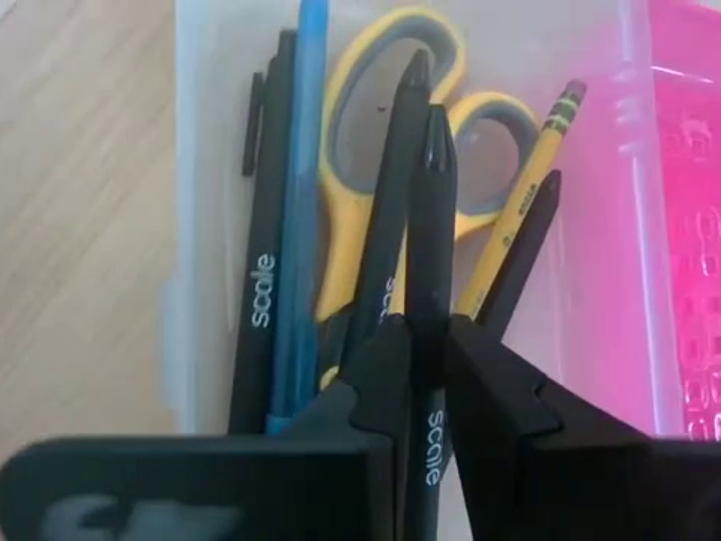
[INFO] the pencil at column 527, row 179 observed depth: 15.3cm.
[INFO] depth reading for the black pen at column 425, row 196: 9.6cm.
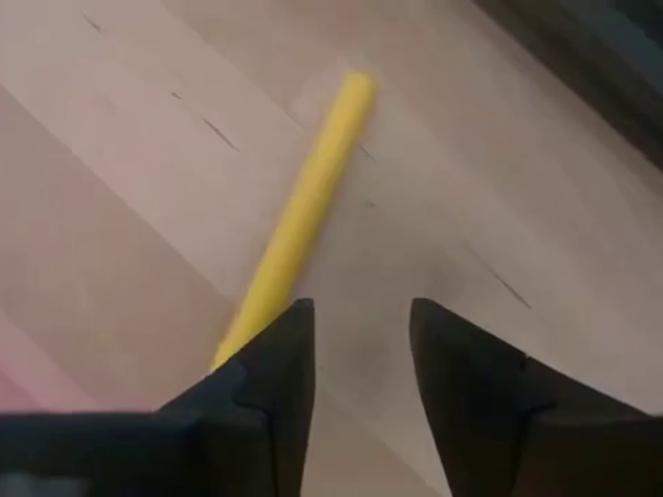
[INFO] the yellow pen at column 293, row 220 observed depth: 11.5cm.
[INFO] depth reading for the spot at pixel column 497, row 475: 6.7cm.
